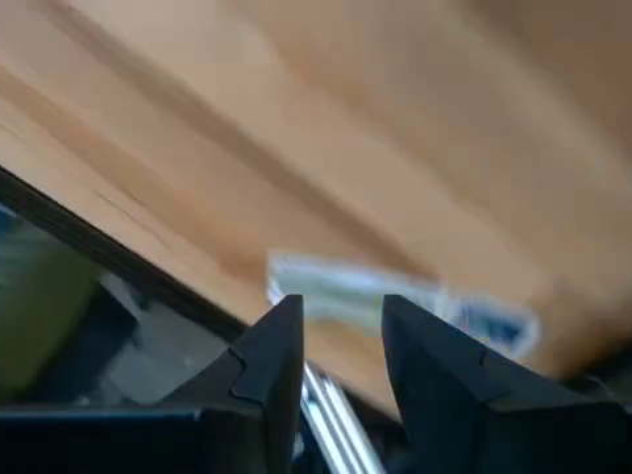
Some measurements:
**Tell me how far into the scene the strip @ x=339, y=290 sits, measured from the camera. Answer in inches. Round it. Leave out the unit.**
9

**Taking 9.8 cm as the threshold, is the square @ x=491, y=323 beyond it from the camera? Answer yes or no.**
yes

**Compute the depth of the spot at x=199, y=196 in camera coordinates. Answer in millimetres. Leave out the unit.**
205

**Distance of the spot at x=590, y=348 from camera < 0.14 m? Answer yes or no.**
no

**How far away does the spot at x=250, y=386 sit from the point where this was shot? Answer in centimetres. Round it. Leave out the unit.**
6

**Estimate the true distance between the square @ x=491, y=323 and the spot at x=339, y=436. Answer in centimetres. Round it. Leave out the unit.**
11

